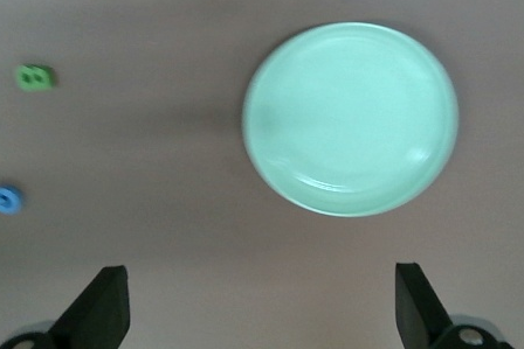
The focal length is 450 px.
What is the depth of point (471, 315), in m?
0.52
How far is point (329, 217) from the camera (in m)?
0.49
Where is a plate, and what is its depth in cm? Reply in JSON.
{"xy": [350, 114], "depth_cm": 44.7}
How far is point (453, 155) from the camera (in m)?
0.46
